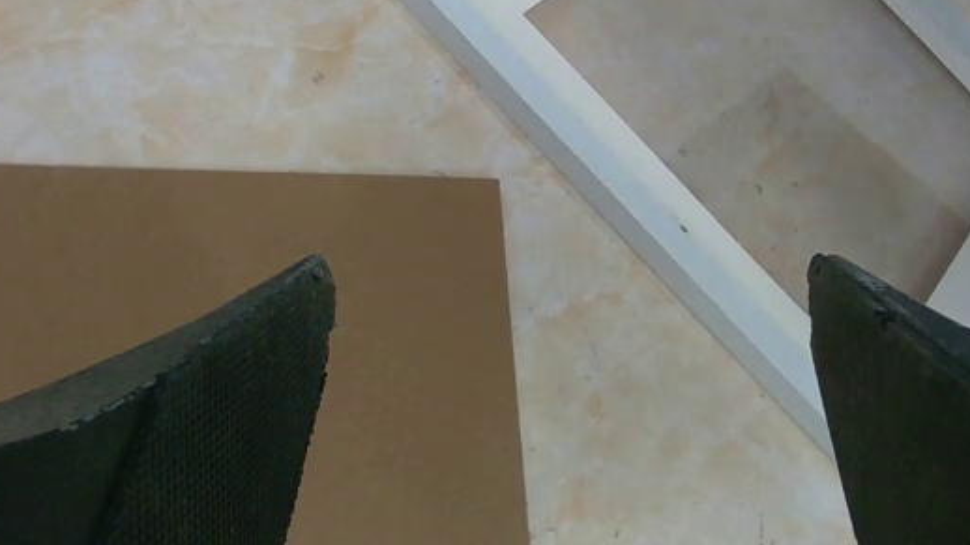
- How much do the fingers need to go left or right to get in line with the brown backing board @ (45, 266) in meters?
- left 0.236 m
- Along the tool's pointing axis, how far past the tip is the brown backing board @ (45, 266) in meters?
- around 0.118 m
